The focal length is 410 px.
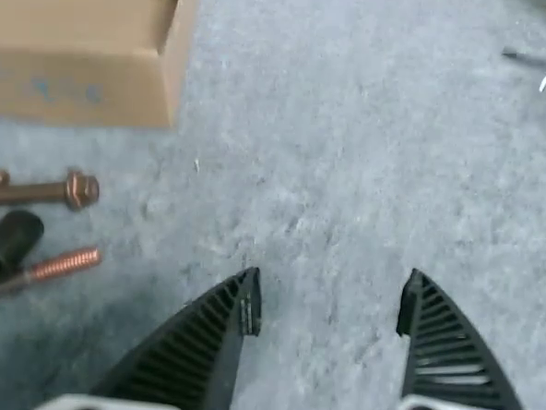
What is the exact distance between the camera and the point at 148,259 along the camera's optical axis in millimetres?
197

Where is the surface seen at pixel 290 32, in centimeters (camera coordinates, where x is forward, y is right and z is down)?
(31.2, 1.3, -12.9)

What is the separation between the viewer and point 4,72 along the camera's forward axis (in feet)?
0.690

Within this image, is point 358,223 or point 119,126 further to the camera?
point 119,126

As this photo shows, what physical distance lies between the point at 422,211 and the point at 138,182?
153 millimetres

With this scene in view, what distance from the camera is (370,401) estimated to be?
0.167 metres

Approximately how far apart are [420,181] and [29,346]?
0.674 feet

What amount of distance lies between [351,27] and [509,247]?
0.204 metres

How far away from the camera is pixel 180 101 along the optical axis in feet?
0.854

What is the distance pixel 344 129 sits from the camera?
0.841 feet

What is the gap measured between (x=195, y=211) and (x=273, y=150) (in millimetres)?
60

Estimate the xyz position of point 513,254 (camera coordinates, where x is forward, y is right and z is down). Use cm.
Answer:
(21.2, 12.5, 2.6)

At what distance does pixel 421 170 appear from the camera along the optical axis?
0.241 metres

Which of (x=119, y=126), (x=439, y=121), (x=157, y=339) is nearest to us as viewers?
(x=157, y=339)

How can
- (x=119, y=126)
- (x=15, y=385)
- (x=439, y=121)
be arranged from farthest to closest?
1. (x=439, y=121)
2. (x=119, y=126)
3. (x=15, y=385)

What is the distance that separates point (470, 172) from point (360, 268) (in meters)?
0.100

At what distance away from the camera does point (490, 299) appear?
0.196m

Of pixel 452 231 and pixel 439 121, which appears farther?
pixel 439 121

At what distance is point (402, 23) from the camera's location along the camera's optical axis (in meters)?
0.332

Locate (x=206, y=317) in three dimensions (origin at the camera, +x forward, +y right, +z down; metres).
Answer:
(0.105, -0.017, 0.028)

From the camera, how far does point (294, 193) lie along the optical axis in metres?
0.225

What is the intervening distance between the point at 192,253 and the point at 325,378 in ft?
0.269

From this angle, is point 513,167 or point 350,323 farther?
point 513,167
